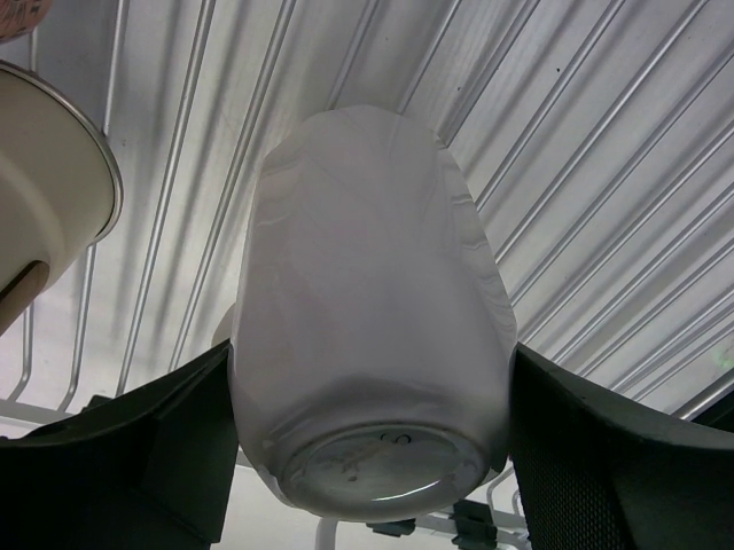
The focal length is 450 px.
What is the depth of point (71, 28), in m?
0.181
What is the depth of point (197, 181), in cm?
22.4
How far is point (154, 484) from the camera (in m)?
0.086
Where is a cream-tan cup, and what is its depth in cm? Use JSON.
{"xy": [46, 183], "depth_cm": 13.7}
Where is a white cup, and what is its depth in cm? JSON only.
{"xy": [367, 275], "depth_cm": 10.6}
